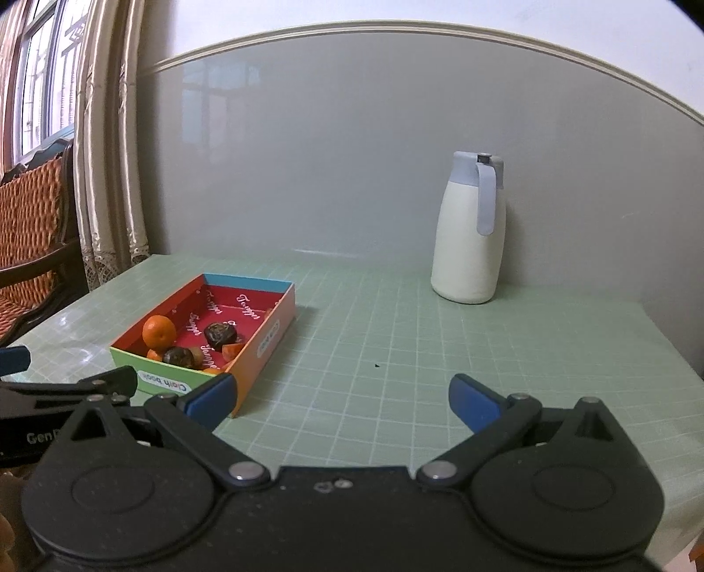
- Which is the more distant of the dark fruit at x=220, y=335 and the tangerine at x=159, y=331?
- the dark fruit
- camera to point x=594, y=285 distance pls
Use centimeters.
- 60.6 centimeters
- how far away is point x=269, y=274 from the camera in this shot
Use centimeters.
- 68.7 centimeters
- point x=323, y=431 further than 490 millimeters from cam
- nope
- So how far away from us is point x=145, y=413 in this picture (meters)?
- 0.075 meters
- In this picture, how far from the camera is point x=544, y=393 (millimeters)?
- 350 millimeters
